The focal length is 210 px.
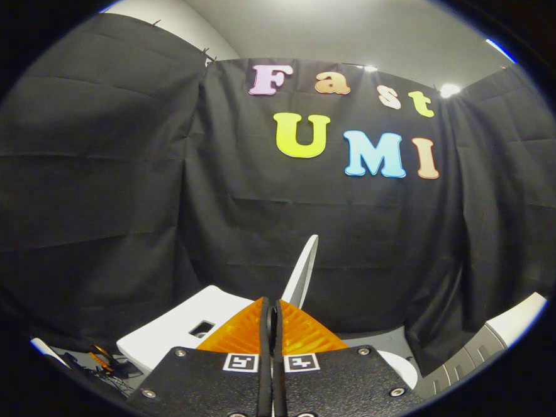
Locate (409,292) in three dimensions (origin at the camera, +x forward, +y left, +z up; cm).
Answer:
(101.1, -83.4, -60.6)

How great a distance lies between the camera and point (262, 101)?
1.124 metres

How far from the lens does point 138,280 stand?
0.734m

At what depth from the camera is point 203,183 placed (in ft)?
3.589

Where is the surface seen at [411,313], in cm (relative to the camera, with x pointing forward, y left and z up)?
(100.2, -90.3, -80.6)

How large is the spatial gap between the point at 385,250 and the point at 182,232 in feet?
3.813

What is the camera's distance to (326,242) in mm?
1067

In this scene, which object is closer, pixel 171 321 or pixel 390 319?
pixel 171 321

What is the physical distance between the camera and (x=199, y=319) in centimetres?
35.7

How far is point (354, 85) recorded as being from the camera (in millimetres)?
1105

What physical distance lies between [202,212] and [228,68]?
1166mm

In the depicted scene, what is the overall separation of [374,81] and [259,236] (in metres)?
1.461

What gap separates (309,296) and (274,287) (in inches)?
8.11

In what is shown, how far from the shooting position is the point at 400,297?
3.326ft

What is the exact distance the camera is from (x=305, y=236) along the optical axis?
108.0 centimetres

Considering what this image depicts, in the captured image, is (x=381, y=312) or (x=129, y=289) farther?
(x=381, y=312)

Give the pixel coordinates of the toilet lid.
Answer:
[302, 274]

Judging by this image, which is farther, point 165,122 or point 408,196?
point 408,196
